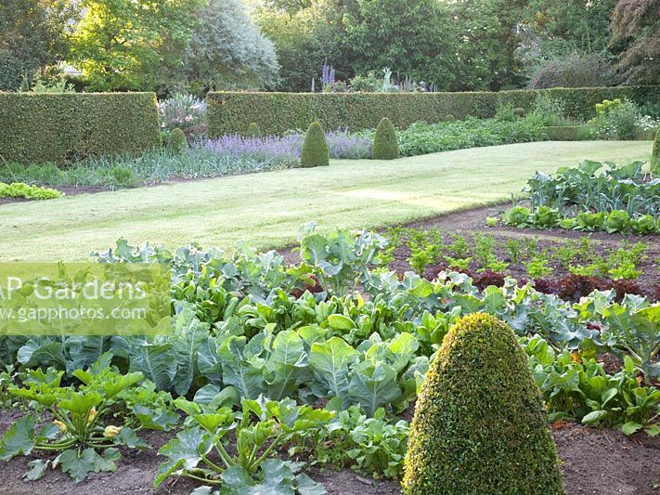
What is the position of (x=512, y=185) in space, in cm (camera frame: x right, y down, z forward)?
(263, -89, 1137)

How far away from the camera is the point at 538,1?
113ft

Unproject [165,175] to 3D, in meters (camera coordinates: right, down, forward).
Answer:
(-2.77, -1.22, 13.26)

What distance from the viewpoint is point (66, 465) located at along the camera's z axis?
2.56 metres

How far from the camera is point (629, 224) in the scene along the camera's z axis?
697 centimetres

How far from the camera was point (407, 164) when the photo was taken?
15317 mm

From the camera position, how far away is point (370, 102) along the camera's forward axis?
21719 mm

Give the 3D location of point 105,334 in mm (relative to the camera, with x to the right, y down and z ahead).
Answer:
(-938, 364, 3278)

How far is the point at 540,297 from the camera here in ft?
11.7

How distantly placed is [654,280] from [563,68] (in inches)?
1033

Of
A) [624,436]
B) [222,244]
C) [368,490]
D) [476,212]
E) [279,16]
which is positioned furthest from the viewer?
[279,16]

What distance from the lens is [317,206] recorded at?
949cm

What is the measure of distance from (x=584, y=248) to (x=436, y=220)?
2.66 metres

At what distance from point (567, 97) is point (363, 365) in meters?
25.9

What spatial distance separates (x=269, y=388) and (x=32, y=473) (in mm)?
866

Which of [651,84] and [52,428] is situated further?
[651,84]

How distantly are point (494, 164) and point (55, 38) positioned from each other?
19.7m

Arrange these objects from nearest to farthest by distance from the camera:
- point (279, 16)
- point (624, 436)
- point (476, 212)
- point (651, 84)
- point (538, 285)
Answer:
1. point (624, 436)
2. point (538, 285)
3. point (476, 212)
4. point (651, 84)
5. point (279, 16)

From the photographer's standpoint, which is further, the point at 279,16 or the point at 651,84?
the point at 279,16

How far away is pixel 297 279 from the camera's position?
431 cm

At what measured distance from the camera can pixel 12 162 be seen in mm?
13029

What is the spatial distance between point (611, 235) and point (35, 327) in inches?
211
